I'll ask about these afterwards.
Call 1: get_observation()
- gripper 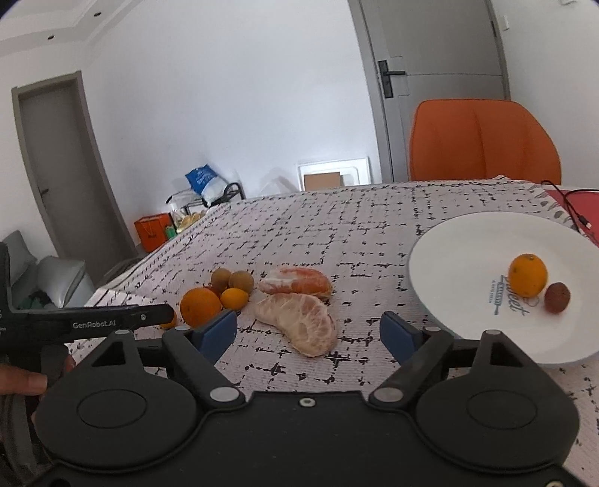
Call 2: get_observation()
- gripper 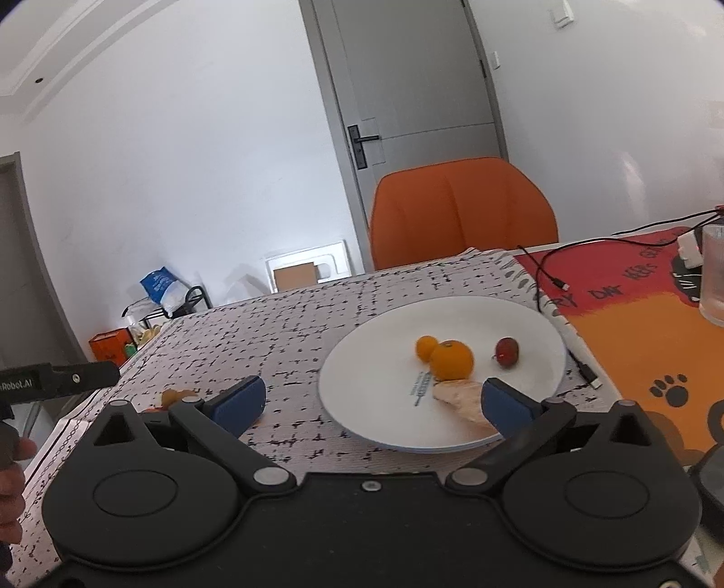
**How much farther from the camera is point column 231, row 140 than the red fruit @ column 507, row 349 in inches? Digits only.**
52.3

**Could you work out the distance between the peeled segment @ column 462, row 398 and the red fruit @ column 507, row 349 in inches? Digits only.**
2.9

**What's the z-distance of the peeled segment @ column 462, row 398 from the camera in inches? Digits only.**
8.9

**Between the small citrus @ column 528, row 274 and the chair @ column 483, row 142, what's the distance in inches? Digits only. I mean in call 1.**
25.4

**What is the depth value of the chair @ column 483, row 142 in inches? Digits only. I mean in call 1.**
25.2

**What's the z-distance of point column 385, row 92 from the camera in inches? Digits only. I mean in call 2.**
58.8

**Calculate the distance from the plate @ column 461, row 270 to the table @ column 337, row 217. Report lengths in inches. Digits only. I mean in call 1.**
8.6

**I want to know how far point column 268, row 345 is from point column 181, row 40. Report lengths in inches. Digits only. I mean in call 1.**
89.2

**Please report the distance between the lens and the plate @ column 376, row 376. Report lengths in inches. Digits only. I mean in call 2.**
12.2

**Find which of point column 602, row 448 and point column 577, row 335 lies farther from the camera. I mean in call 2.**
point column 577, row 335

